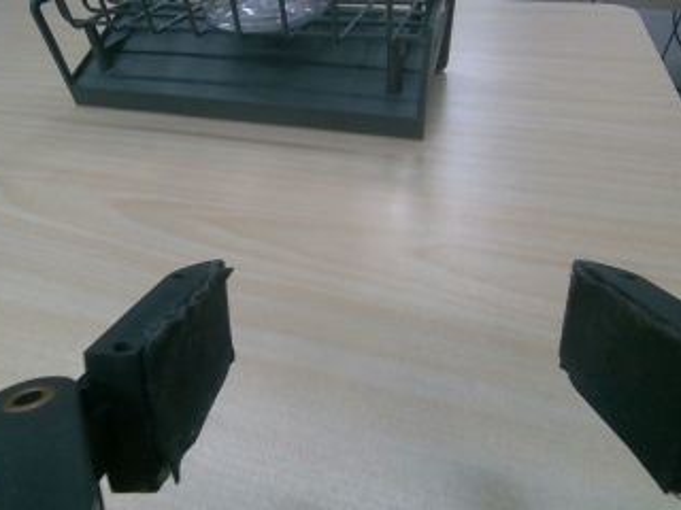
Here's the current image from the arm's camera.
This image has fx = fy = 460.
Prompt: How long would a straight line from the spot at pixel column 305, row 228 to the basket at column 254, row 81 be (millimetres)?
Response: 119 millimetres

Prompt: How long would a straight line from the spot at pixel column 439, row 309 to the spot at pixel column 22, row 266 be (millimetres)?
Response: 176 millimetres

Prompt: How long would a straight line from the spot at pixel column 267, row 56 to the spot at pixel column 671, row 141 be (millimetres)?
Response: 233 millimetres

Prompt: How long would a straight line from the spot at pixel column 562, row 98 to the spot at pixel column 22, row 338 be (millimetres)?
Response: 303 millimetres

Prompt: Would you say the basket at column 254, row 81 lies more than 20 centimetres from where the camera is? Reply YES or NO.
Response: YES

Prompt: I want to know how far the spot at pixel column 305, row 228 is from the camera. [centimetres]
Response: 21 centimetres

